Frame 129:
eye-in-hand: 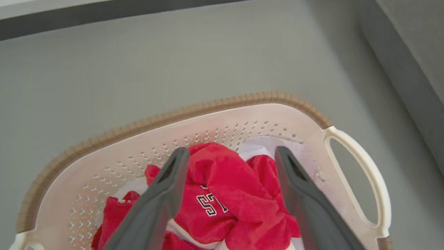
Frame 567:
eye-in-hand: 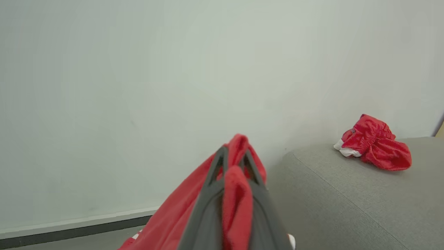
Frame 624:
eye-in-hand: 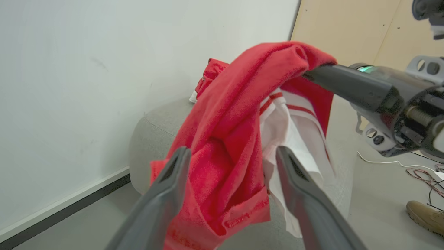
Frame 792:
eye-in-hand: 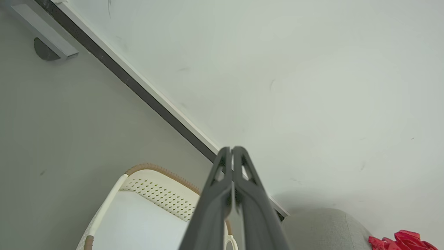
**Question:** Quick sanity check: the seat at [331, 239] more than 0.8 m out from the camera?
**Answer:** No

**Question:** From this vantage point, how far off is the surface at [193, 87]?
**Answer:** Around 0.679 m

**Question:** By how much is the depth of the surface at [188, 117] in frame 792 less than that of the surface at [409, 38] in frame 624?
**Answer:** 0.476 m

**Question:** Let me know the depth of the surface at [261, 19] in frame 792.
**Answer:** Around 0.540 m

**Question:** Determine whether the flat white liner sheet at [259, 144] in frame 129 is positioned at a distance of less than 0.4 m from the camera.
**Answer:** Yes

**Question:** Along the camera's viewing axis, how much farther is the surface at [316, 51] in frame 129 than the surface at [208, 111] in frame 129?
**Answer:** Around 0.244 m

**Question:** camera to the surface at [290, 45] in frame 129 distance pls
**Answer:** Around 0.452 m

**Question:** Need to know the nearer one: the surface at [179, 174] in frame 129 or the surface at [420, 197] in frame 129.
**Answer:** The surface at [179, 174] in frame 129

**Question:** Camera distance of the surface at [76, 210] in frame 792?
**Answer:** Around 0.432 m

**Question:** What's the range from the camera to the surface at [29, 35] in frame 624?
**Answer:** Around 0.416 m

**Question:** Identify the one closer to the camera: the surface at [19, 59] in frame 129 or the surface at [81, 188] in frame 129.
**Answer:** The surface at [81, 188] in frame 129

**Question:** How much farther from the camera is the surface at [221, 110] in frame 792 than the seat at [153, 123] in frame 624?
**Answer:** 0.138 m

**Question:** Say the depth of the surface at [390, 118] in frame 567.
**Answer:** Around 1.039 m

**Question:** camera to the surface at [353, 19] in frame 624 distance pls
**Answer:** Around 1.371 m

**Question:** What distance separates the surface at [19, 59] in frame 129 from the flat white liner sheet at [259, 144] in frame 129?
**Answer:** Around 0.437 m

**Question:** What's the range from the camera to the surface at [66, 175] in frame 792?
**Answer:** Around 0.454 m

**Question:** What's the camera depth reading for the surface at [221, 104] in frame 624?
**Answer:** Around 0.126 m

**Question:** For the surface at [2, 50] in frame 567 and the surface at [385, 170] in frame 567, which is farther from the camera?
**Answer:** The surface at [385, 170] in frame 567

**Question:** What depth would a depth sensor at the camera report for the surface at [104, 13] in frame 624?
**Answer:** Around 0.521 m

